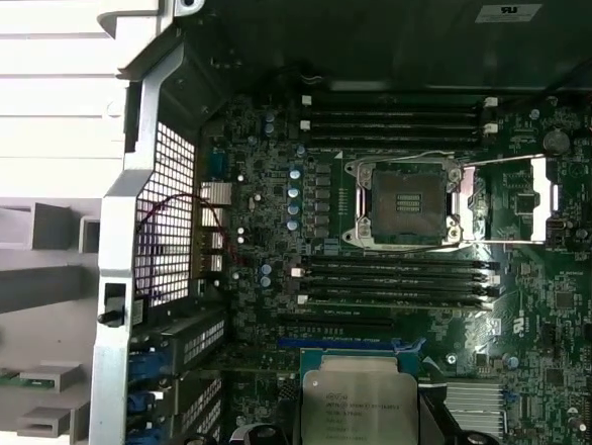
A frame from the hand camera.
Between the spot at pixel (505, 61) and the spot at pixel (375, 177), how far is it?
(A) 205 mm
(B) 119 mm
(B)
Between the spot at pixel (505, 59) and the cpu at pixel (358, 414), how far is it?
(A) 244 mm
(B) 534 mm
(A)
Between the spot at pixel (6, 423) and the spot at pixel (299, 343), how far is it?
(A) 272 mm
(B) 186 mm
(A)
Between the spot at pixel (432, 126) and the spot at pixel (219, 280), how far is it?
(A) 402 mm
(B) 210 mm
(B)
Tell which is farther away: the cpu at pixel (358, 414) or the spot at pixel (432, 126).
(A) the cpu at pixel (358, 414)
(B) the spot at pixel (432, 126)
(B)
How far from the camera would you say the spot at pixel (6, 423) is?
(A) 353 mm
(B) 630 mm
(A)
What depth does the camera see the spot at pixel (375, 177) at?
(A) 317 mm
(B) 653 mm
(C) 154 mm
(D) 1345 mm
(A)
